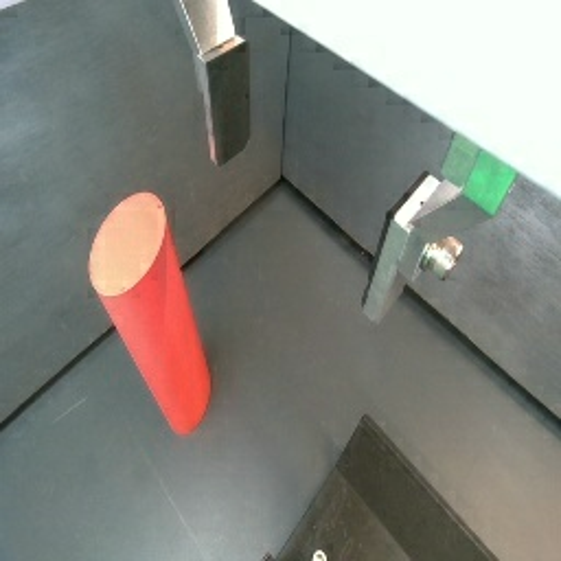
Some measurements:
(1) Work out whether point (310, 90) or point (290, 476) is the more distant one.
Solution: It's point (310, 90).
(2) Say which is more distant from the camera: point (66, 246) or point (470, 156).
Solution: Point (66, 246) is more distant.
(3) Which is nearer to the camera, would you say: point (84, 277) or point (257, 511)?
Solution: Pretty sure it's point (257, 511).
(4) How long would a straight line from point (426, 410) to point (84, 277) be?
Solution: About 31.1 centimetres.
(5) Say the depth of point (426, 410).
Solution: 28.9 centimetres, roughly.
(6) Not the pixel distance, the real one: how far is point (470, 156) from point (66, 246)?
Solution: About 31.2 centimetres, straight-line.
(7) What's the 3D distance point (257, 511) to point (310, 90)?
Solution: 33.0 centimetres or so.
